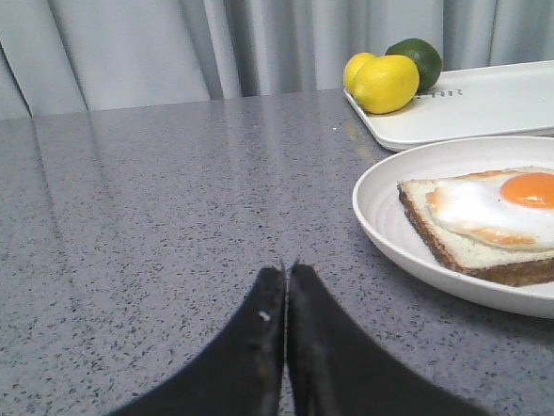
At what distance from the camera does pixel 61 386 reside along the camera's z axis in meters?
0.211

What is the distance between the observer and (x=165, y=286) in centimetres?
26.9

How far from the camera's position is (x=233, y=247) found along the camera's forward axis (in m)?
0.300

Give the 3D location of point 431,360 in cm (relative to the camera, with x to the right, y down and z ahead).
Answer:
(6.5, 6.5, 19.9)

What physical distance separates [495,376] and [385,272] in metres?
0.081

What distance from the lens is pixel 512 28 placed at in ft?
2.132

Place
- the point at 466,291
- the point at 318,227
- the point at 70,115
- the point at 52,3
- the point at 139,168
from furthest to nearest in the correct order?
the point at 70,115, the point at 52,3, the point at 139,168, the point at 318,227, the point at 466,291

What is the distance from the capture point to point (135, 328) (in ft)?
0.789

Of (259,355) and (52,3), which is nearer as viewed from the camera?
(259,355)

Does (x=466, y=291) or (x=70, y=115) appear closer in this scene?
(x=466, y=291)

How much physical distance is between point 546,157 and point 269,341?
12.66 inches

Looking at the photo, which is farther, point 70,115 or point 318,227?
point 70,115

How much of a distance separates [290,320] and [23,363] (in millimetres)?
183

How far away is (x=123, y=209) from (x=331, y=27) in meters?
0.427

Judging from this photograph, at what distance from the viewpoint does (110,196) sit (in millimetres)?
401

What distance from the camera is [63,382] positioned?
213 millimetres

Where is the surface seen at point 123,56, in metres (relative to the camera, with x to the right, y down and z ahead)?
(-0.222, -0.218, 0.666)

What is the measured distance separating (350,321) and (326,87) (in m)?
0.639

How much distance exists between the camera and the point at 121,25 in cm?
64.4

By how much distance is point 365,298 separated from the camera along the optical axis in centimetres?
23.9

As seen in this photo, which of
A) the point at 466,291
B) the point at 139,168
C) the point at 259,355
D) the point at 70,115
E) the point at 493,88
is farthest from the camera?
the point at 70,115

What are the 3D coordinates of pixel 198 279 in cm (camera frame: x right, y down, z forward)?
(-4.6, 4.1, 27.2)

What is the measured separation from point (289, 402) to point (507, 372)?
90 mm
